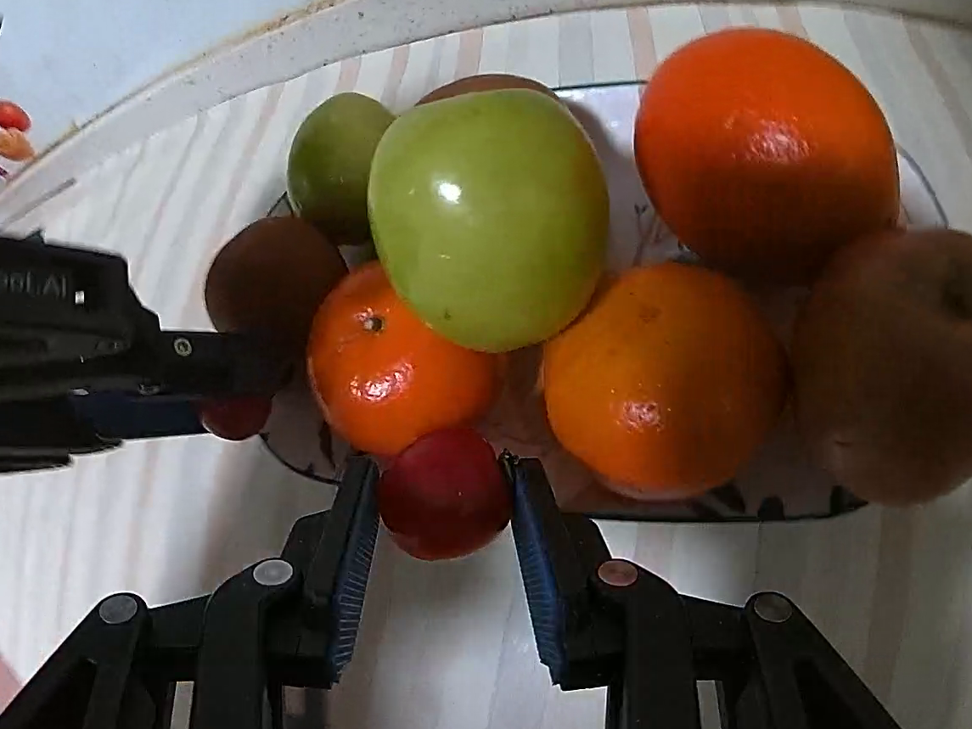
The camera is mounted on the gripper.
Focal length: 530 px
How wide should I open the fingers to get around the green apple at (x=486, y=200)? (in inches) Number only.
2.0
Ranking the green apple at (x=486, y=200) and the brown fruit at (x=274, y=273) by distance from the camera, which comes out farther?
brown fruit
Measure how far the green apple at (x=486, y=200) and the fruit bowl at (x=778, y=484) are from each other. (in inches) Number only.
4.1
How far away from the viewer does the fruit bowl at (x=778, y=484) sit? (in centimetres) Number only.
11.5
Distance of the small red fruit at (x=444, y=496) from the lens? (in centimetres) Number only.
10.5
